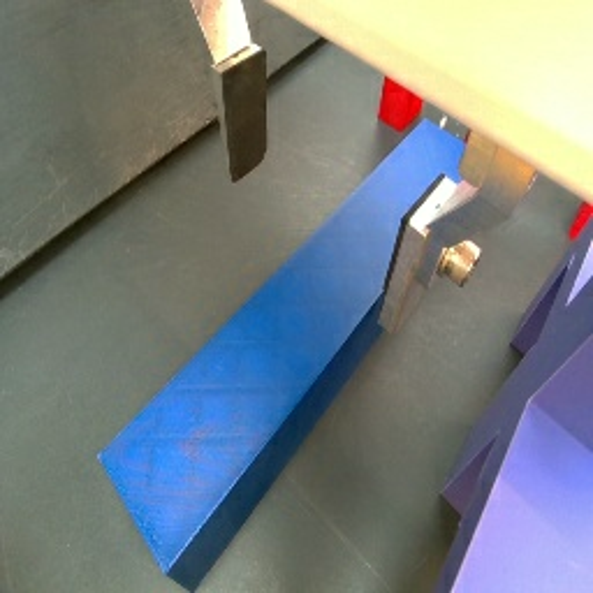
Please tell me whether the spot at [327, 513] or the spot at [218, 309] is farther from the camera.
the spot at [218, 309]
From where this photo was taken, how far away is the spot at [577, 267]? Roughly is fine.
12 centimeters
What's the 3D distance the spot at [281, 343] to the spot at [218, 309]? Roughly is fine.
6 centimeters
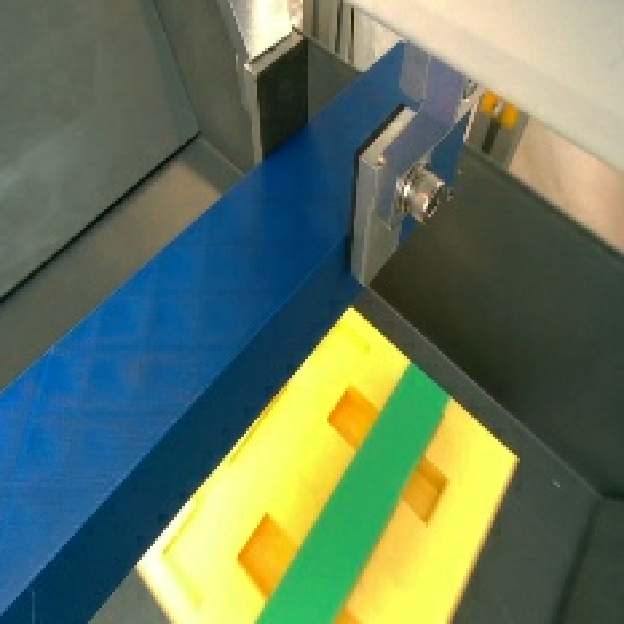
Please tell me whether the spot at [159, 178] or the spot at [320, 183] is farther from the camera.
the spot at [159, 178]
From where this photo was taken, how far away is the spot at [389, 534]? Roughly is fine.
30 centimeters
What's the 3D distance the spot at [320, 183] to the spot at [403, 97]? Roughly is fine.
5 centimeters
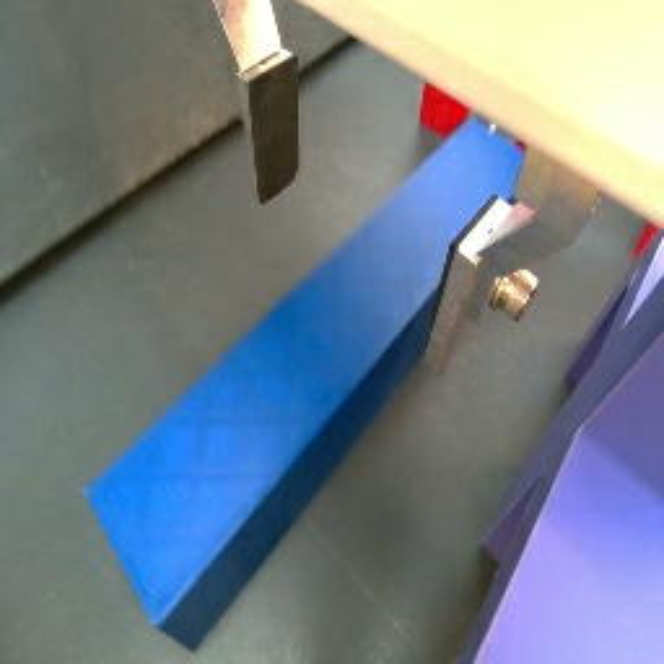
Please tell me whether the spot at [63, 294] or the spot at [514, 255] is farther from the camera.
the spot at [63, 294]
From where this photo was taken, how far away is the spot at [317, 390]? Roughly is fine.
13 centimeters
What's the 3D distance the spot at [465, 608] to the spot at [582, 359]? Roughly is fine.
9 centimeters
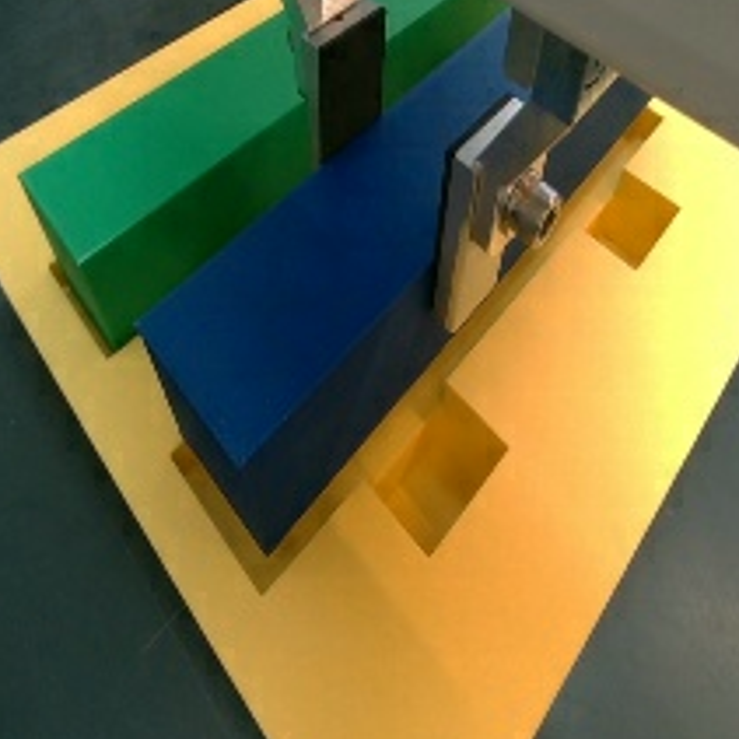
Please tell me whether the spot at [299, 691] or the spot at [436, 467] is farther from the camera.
the spot at [436, 467]
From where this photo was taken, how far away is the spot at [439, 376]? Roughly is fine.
17 centimeters
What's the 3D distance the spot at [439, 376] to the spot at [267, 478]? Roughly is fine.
7 centimeters
